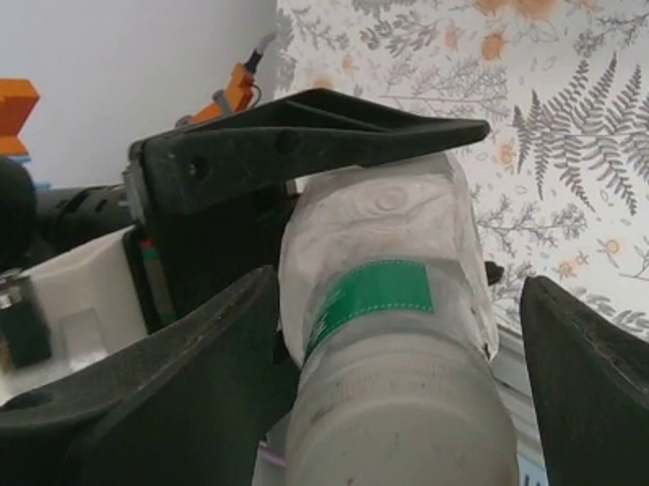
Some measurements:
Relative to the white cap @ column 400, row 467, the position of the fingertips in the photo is higher.
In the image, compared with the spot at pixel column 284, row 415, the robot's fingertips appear higher.
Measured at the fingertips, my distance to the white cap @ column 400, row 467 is 53 millimetres.
